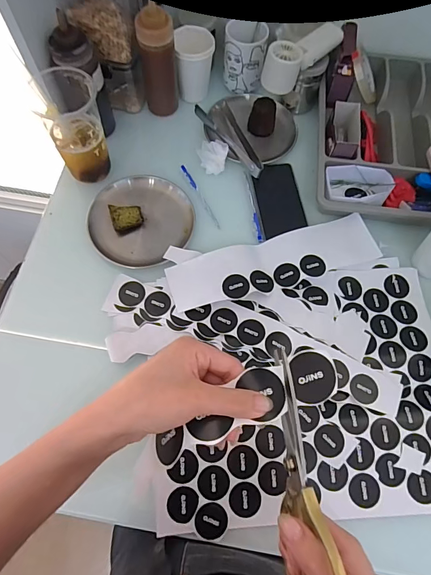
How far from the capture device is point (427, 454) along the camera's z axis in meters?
0.455

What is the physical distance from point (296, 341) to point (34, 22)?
55.4 cm

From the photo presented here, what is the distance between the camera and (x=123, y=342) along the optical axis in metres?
0.494

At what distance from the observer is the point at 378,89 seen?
2.224 feet

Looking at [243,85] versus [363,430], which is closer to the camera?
[363,430]

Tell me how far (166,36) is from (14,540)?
0.639 metres

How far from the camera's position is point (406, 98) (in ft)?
2.274

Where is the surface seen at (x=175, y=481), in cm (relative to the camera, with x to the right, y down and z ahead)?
(-4.8, 23.5, 43.8)

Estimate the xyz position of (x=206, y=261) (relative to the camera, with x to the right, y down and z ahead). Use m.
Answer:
(-0.014, -0.039, 0.535)

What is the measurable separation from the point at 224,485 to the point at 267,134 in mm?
564

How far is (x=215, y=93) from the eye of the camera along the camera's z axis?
2.369 feet

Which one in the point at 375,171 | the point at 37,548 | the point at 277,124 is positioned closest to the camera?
the point at 375,171

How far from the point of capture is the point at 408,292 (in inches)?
21.55

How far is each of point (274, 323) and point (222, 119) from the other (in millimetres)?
389

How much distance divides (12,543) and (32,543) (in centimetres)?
104.6

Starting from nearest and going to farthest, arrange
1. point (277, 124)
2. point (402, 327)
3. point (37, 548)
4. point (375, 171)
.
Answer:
point (402, 327)
point (375, 171)
point (277, 124)
point (37, 548)

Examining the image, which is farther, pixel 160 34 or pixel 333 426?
pixel 160 34

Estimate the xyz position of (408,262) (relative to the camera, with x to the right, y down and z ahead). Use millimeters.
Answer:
(305, -39, 572)

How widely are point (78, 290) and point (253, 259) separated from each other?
0.304 m

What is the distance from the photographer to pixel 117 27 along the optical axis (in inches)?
21.10

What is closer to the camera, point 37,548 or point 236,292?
point 236,292

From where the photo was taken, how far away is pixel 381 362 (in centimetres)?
50.0

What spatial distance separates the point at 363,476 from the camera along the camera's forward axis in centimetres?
44.8
